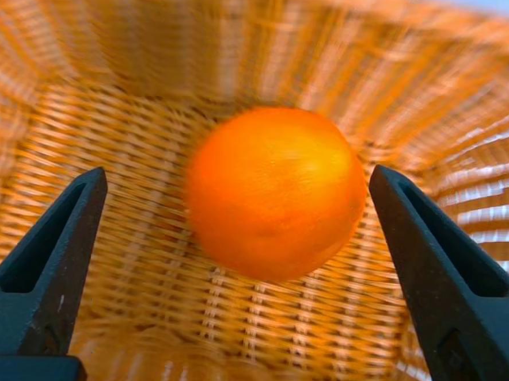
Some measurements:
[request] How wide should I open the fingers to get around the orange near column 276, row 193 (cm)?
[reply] 6.9 cm
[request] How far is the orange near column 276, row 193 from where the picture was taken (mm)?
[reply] 129 mm
